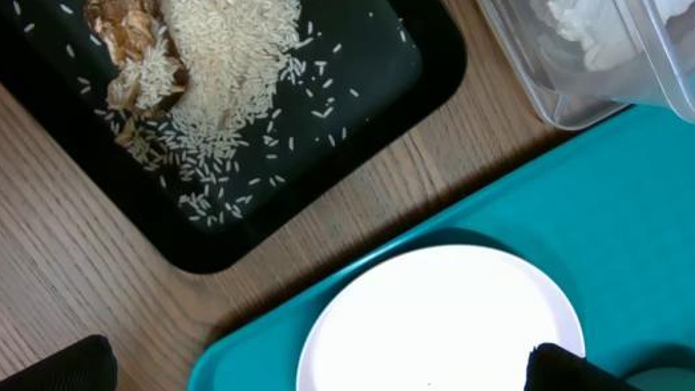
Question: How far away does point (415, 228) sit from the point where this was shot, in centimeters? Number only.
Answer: 26.4

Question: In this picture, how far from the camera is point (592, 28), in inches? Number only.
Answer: 8.0

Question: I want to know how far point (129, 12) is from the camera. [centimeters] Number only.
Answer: 20.2

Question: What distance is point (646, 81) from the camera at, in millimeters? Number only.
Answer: 186

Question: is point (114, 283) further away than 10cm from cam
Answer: Yes.

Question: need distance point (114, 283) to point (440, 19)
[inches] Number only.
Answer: 9.5

